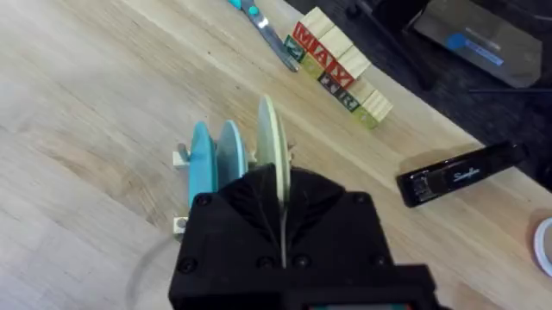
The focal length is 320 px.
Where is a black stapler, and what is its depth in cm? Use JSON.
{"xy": [457, 175], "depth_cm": 33.9}
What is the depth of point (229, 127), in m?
0.266
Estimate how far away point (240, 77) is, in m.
0.376
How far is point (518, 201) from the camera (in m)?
0.426
